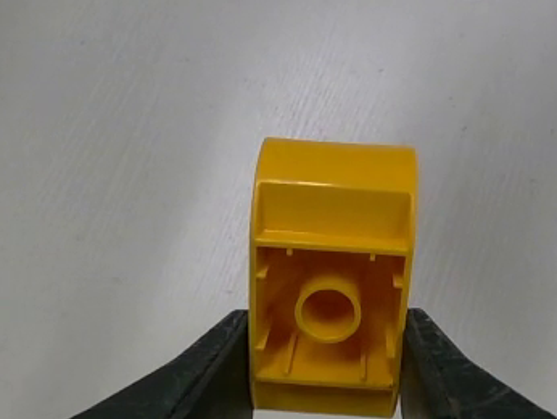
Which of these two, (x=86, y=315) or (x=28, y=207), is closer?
(x=86, y=315)

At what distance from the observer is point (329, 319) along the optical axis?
13.1 centimetres

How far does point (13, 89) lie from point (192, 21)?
119 millimetres

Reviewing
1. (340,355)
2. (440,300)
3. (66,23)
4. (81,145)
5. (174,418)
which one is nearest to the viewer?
(174,418)

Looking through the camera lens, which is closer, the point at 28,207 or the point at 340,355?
the point at 340,355

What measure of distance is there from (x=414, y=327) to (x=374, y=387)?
17 mm

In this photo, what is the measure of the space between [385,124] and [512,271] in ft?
0.38

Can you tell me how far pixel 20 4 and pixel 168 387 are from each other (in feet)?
1.33

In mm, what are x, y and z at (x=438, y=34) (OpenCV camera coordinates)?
(103, -111, 401)

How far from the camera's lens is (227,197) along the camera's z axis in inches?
14.96

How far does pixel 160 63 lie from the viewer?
413mm

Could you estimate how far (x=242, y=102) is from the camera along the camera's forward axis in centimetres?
39.9

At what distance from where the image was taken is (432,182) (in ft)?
1.21

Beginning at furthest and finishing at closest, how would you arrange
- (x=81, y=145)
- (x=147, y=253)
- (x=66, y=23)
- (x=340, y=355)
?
(x=66, y=23), (x=81, y=145), (x=147, y=253), (x=340, y=355)

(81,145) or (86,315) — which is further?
(81,145)

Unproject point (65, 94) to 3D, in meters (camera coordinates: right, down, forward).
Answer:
(-0.131, -0.071, 0.412)

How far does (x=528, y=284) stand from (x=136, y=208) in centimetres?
23.3

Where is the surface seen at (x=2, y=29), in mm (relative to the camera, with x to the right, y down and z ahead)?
(-175, -114, 432)

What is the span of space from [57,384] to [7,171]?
13.3 centimetres

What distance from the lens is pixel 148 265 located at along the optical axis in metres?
0.37

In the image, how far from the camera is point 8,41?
1.407 ft

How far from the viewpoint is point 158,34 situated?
0.42 m

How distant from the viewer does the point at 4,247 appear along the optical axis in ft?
1.26
